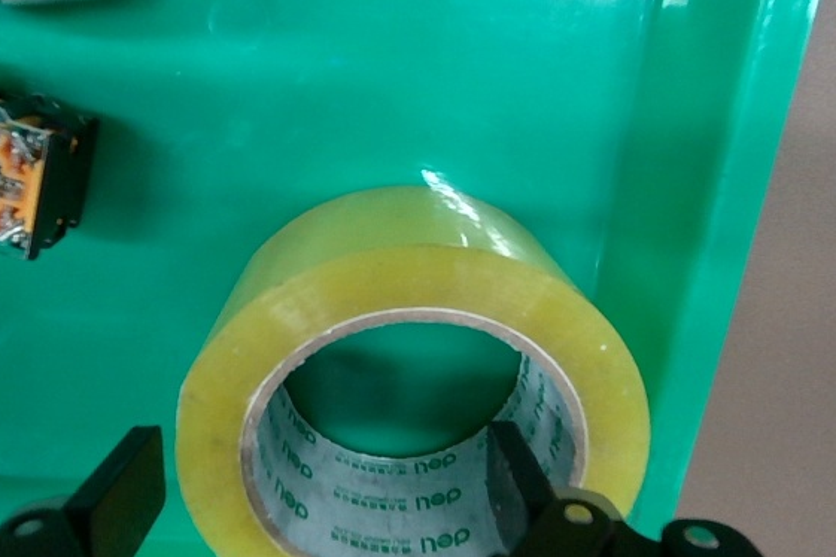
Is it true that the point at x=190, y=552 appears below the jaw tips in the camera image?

Yes.

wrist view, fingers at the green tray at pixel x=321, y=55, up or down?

Needs to go up.

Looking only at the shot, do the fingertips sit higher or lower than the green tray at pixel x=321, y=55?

The fingertips are lower in the shot.

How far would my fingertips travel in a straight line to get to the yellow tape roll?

I estimate 25 millimetres.

